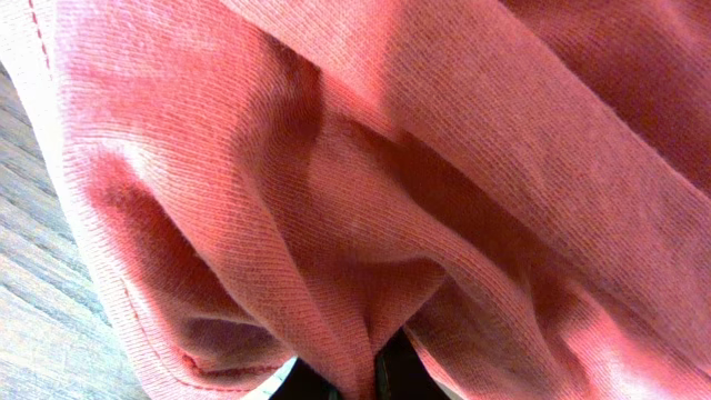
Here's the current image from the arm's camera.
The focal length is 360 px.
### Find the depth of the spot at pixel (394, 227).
Around 84mm

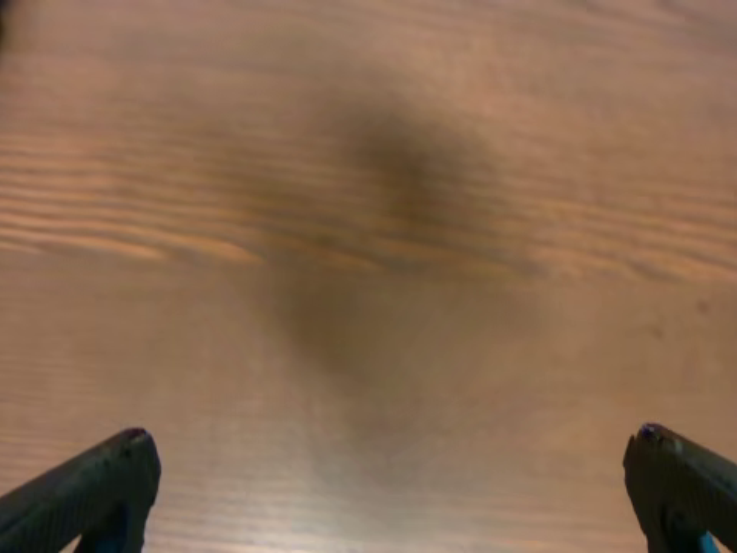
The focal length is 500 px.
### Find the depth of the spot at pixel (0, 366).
Around 301mm

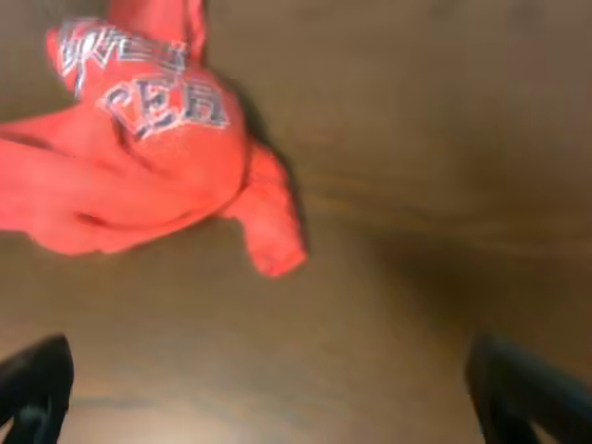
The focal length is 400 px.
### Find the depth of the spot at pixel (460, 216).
Around 346mm

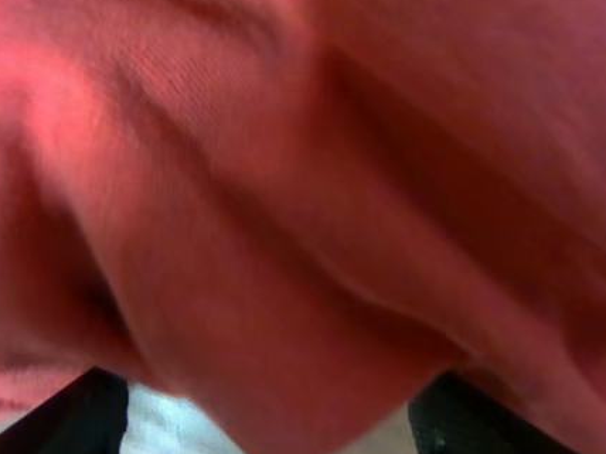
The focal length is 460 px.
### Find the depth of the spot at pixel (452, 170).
Around 88mm

